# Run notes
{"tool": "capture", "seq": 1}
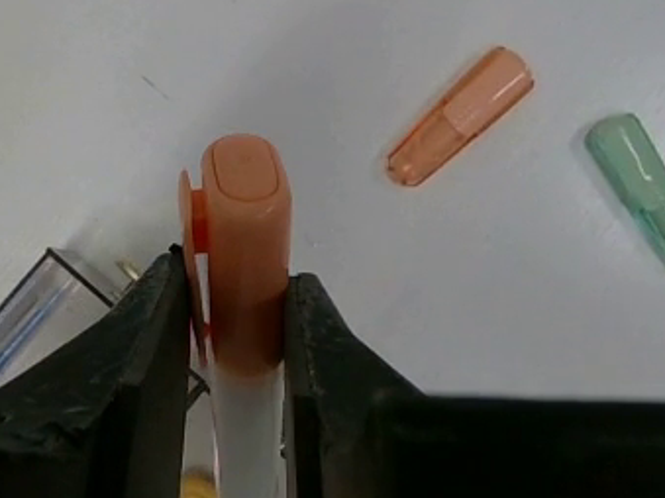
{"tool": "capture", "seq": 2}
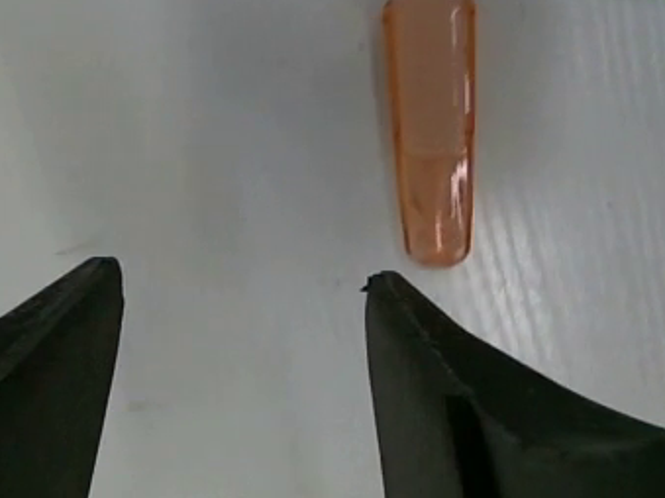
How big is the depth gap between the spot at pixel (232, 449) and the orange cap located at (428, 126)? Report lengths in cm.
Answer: 5.5 centimetres
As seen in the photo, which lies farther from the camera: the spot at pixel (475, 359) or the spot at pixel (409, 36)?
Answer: The spot at pixel (409, 36)
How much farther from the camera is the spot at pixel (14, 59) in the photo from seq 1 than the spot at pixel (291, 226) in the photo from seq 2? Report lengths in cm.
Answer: 8.5 centimetres
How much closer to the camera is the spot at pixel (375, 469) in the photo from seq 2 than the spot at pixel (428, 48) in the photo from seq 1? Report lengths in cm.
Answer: 9.7 centimetres
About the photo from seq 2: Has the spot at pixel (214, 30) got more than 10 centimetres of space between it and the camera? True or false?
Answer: True
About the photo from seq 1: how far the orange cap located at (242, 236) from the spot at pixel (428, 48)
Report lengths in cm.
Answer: 28.0 centimetres
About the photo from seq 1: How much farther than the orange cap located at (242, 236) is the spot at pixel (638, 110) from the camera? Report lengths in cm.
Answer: 27.5 centimetres
